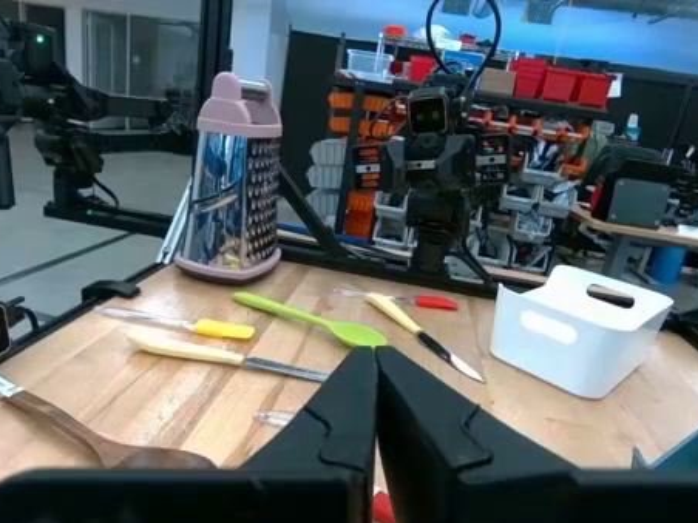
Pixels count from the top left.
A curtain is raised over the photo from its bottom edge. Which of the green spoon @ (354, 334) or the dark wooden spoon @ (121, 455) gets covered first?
the dark wooden spoon
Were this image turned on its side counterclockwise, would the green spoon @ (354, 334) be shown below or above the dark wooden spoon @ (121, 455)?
above
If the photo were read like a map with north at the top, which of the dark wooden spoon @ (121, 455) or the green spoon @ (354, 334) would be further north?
the green spoon
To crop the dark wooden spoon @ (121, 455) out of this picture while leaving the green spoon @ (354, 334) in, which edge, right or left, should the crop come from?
left
